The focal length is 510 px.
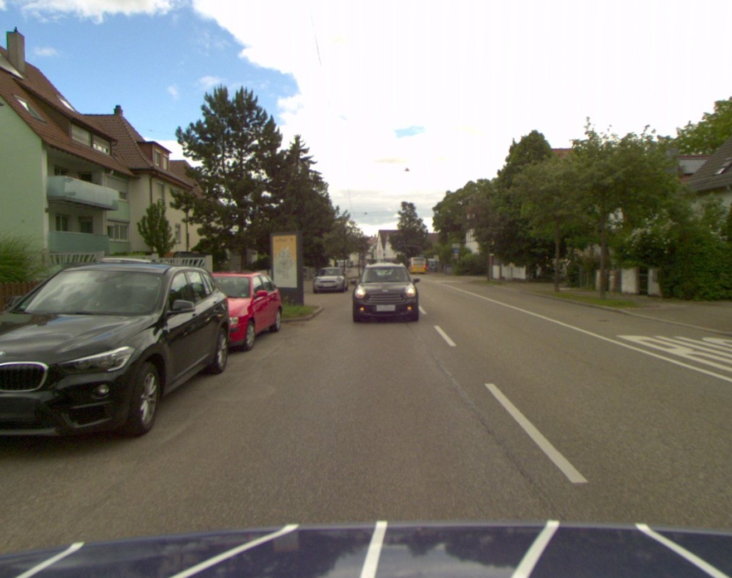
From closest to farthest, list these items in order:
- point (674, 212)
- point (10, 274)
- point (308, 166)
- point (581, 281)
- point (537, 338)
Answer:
point (10, 274), point (537, 338), point (674, 212), point (581, 281), point (308, 166)

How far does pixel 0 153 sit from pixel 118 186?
8672 millimetres

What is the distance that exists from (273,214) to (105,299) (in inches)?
1010

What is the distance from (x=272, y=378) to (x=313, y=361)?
121cm

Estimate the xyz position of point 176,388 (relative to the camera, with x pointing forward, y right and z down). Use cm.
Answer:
(569, -209, 108)

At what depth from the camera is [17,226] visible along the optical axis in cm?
2499

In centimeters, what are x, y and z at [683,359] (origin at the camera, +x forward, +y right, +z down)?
(899, 570, 127)

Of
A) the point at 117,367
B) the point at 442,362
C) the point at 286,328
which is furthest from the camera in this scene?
the point at 286,328

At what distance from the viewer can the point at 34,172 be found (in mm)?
24824

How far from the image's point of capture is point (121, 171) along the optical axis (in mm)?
32154

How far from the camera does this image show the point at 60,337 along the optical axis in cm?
490

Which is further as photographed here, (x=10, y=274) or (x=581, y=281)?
(x=581, y=281)

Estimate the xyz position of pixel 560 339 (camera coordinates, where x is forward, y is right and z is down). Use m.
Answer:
(11.31, 4.36, 1.13)

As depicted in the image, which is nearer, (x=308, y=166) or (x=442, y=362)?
(x=442, y=362)

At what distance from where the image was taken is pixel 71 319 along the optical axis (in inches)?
248

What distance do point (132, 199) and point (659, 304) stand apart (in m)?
32.4

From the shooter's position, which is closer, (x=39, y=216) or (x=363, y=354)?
(x=363, y=354)

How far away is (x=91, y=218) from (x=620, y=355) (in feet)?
102

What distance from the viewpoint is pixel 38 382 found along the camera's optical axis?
4.07 m

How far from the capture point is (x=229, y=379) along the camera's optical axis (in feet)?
25.4

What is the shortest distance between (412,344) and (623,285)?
658 inches

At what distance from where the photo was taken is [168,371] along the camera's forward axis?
546cm

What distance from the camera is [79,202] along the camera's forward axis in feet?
87.3
